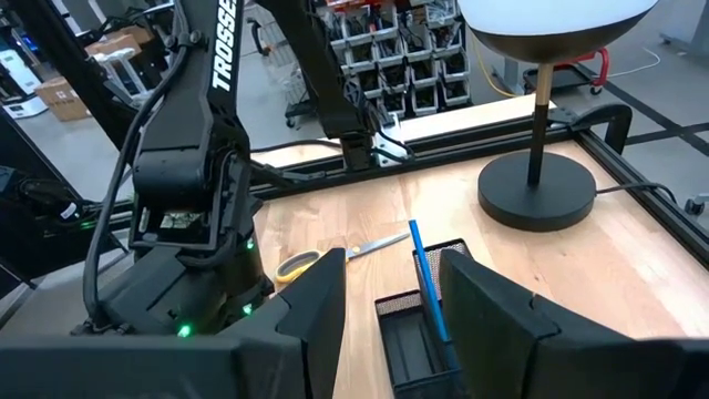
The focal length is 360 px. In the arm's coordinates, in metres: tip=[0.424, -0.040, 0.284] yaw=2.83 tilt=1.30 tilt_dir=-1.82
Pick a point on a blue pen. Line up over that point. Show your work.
Blue pen: at (427, 276)
Going straight down, the gripper lands: below the image
Error right in the image ~ 0.013 m
Error up in the image ~ 0.158 m
Image right, in the arm's axes = (cos(yaw), sin(yaw)) = (cos(2.83), sin(2.83)) = (-0.952, 0.307)
Image up, in the arm's axes = (-sin(yaw), cos(yaw)) = (-0.307, -0.952)
Move = error right * image right + error up * image up = 0.013 * (-0.952, 0.307) + 0.158 * (-0.307, -0.952) = (-0.061, -0.146) m
Goal = tip + move = (0.424, -0.040) + (-0.061, -0.146) = (0.363, -0.186) m
Distance to move = sqrt((-0.061)**2 + (-0.146)**2) = 0.158 m
Lined up before moving (within 0.02 m)? 0.158 >= 0.02, so no
